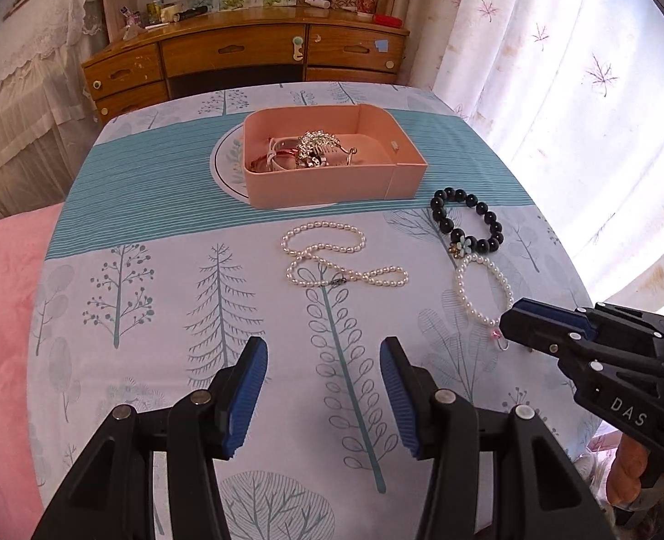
The silver brooch at (x=316, y=141) has a depth from the camera of 27 cm.
The depth of the pink box at (x=332, y=187) is 26 cm.
When pixel (x=379, y=43) and the bench at (x=149, y=299) are compared by distance to the camera, the closer is the bench at (x=149, y=299).
